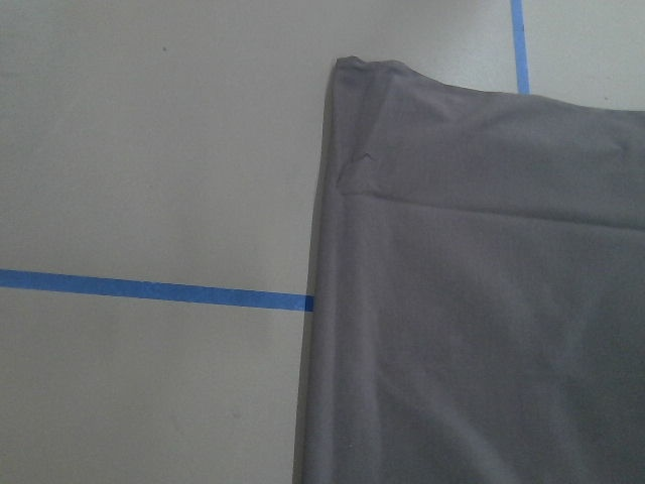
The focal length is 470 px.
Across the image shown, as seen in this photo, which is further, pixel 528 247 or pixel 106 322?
pixel 528 247

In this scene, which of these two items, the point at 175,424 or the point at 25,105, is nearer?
the point at 175,424

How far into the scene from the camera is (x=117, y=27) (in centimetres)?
32.3

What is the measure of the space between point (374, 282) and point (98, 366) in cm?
17.0

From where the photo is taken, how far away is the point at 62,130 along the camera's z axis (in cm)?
29.7

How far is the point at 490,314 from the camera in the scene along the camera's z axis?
1.018 feet

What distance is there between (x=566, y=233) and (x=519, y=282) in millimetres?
56

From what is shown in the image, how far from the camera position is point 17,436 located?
248mm

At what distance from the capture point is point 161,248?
0.942 ft

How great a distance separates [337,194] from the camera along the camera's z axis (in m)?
0.31

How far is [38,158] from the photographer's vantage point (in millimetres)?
290

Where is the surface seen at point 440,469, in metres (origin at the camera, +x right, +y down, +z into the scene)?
(0.070, 0.133, 0.278)

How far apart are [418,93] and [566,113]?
0.12 m

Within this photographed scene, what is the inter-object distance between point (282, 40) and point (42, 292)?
0.762 ft

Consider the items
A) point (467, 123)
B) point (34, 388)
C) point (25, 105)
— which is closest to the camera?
point (34, 388)

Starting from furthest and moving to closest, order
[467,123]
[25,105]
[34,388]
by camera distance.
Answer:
[467,123] → [25,105] → [34,388]

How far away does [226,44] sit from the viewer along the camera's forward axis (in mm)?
333

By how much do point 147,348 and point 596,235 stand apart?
315 millimetres

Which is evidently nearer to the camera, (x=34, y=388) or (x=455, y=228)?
(x=34, y=388)

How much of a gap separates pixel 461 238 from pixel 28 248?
0.891 feet

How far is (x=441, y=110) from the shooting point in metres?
0.35

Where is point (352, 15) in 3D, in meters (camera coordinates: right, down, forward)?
(0.022, -0.176, 0.359)

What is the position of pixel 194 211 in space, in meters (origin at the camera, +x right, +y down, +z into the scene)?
(-0.082, -0.021, 0.297)
